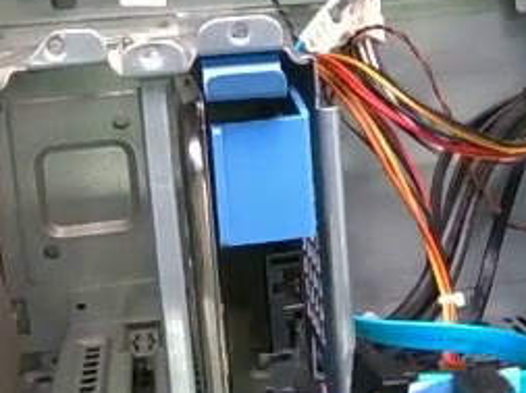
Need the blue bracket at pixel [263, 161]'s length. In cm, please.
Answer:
4.0 cm
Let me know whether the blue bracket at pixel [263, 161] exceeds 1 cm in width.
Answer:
Yes
